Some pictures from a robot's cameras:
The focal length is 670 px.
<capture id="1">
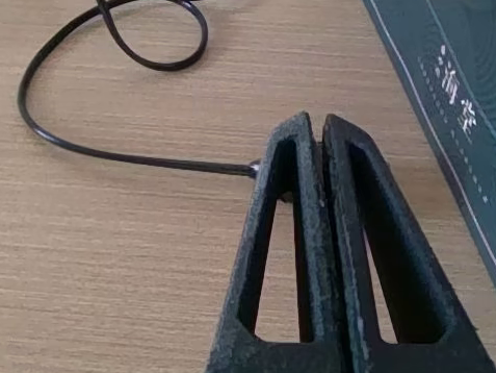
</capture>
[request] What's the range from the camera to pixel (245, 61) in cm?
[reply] The camera is 35.9 cm from pixel (245, 61).
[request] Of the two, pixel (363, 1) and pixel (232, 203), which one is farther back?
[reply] Pixel (363, 1) is further.
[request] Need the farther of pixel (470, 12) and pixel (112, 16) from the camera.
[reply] Pixel (112, 16) is further.
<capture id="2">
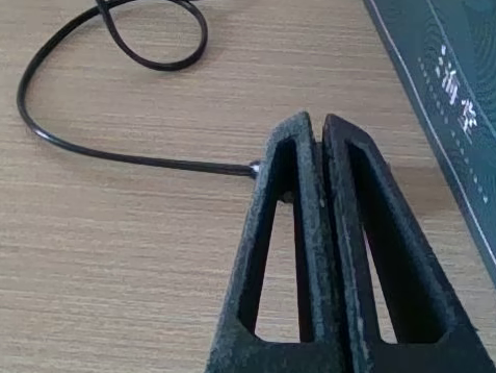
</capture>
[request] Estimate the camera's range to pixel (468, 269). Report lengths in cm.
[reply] Looks like 28.1 cm.
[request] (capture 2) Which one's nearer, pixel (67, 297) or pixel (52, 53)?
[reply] That's pixel (67, 297).
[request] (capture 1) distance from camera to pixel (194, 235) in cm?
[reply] It's about 28.6 cm away.
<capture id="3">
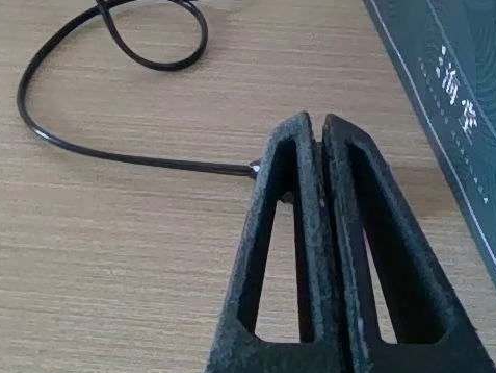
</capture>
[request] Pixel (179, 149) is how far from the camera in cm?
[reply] 32.1 cm from the camera.
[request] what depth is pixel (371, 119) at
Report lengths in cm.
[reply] About 33.0 cm from the camera.
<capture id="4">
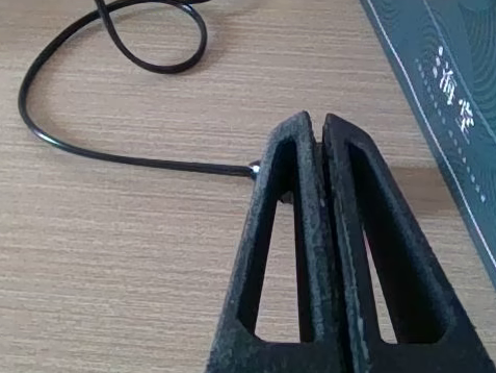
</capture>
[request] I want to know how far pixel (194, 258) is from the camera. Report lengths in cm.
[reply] Depth: 28.1 cm.
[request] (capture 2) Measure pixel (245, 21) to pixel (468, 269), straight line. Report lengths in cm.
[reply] About 18.8 cm, straight-line.
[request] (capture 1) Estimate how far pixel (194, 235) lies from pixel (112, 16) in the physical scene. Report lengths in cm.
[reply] It's about 16.8 cm.
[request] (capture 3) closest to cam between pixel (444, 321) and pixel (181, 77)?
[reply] pixel (444, 321)
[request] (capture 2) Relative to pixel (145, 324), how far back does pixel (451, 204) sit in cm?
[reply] Roughly 4.3 cm farther from the camera.
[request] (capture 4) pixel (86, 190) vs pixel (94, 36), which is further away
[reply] Probably pixel (94, 36).
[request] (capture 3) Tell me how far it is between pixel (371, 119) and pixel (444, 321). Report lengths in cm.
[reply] 25.3 cm or so.
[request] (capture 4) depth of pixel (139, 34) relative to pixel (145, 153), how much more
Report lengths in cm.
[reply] About 6.0 cm further away.
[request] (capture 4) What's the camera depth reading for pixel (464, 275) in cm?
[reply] 28.2 cm, roughly.
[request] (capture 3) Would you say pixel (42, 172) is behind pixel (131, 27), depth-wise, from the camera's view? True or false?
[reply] false
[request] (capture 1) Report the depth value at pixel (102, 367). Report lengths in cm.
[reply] Close to 24.9 cm.
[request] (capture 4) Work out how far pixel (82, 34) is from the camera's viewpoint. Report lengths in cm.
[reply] The depth is 38.2 cm.
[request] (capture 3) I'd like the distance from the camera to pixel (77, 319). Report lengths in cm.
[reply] The camera is 26.2 cm from pixel (77, 319).
